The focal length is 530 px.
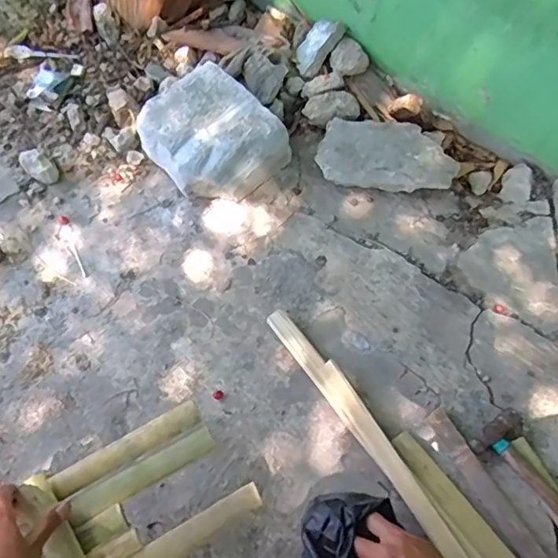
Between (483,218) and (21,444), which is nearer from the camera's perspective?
(21,444)

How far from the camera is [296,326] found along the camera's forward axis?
32.21 inches

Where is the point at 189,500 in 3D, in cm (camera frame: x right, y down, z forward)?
(-12.1, 29.8, 71.9)

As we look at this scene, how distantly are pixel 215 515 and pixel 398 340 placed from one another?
1.213 feet

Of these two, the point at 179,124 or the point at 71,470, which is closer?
the point at 71,470

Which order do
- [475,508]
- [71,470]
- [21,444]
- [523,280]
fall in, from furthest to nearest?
[523,280], [21,444], [475,508], [71,470]

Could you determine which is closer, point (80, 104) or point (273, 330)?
point (273, 330)

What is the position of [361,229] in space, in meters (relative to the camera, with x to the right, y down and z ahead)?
(0.145, -0.087, 0.933)

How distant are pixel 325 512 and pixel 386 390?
8.44 inches

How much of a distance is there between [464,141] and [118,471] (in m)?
0.824

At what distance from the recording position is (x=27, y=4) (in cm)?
118.5

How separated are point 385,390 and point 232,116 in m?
0.531

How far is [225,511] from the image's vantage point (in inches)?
24.65

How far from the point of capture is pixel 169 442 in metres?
0.649

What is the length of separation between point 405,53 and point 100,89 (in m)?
0.615

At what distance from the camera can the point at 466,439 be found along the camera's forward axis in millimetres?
728

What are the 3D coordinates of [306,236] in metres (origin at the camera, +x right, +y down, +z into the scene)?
(0.049, -0.075, 0.936)

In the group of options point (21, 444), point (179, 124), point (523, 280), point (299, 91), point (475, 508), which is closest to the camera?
point (475, 508)

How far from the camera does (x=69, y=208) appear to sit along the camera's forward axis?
99.4 cm

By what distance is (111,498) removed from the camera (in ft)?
2.041

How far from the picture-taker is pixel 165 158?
3.094 ft

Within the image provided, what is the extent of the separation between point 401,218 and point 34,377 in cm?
66.1

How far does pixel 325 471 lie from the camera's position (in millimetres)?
735
